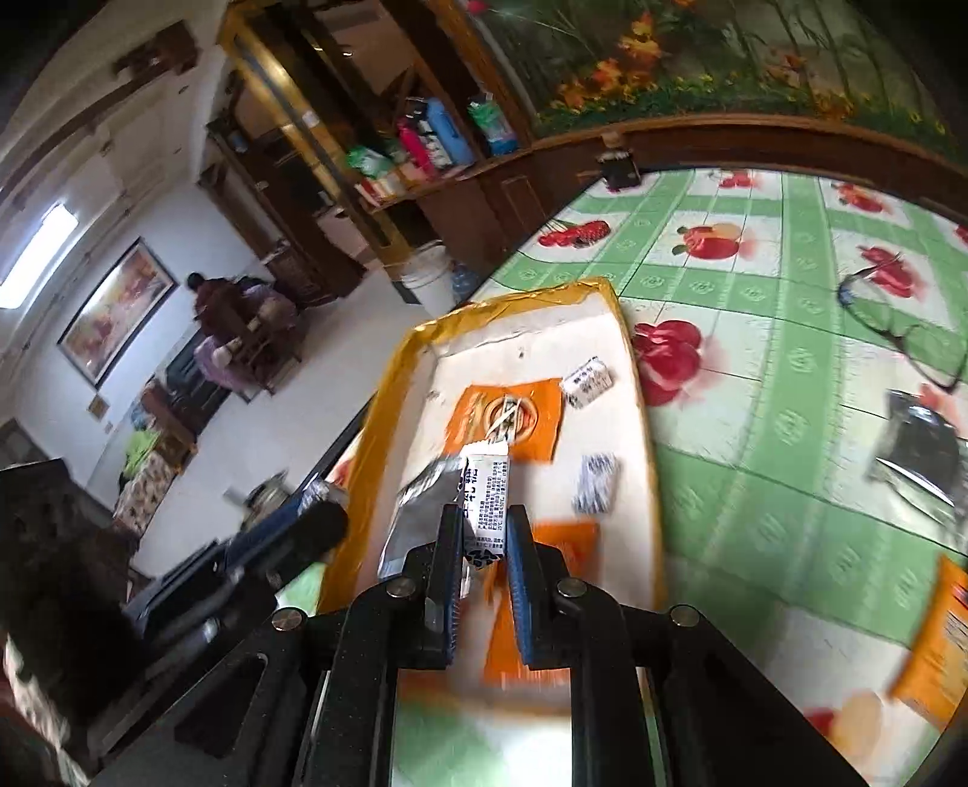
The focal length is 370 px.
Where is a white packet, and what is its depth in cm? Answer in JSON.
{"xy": [484, 503], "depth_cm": 12.3}
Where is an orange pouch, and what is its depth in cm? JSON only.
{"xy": [507, 418], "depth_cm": 26.6}
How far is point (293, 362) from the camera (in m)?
3.001
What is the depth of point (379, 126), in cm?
156.0
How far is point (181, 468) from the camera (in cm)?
318.8
